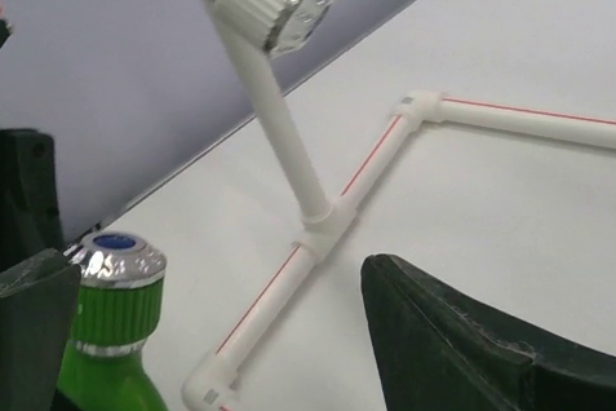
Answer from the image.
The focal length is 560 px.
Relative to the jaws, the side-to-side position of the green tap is 1.6 inches to the left.
